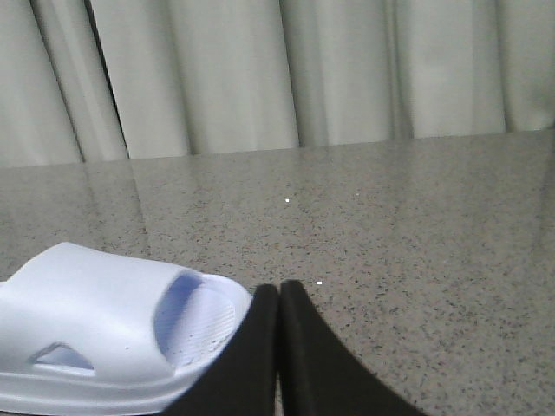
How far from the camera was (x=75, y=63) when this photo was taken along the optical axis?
612mm

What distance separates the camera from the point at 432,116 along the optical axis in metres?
0.61

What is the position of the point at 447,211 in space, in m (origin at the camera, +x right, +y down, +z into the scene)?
(0.150, 0.012, 0.382)

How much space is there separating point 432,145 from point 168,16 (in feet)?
1.33

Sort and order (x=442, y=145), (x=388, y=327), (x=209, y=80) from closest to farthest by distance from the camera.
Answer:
1. (x=388, y=327)
2. (x=442, y=145)
3. (x=209, y=80)

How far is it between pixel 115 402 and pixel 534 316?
228 mm

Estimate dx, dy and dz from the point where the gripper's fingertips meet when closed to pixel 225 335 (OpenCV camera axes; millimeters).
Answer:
(-29, 38, 100)

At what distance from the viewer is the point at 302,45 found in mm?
593

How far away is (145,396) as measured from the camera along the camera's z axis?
200 mm

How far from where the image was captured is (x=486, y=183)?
0.43 m

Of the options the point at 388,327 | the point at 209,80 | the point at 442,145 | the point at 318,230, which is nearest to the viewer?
the point at 388,327

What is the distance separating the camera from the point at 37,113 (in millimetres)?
643

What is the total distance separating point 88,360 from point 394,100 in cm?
53.5

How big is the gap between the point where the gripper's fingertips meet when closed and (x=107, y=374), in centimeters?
12.5

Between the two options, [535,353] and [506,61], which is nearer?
[535,353]

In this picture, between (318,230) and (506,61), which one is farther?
(506,61)

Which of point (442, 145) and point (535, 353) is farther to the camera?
point (442, 145)

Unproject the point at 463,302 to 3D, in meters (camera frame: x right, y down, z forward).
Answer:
(0.112, 0.064, 0.262)

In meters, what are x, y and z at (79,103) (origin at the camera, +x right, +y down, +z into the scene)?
(-0.302, -0.143, 0.642)

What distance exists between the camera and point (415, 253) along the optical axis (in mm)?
321

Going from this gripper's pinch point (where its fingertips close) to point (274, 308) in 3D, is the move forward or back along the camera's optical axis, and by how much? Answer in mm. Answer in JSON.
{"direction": "back", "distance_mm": 21}

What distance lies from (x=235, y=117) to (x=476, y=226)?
1.279 feet

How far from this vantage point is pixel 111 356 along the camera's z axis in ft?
0.65

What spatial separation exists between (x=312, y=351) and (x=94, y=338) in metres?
0.16

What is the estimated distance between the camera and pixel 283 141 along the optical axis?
629 mm

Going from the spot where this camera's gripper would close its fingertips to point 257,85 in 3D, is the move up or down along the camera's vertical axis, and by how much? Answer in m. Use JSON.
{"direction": "up", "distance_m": 0.192}

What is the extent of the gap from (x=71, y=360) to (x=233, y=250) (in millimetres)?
163
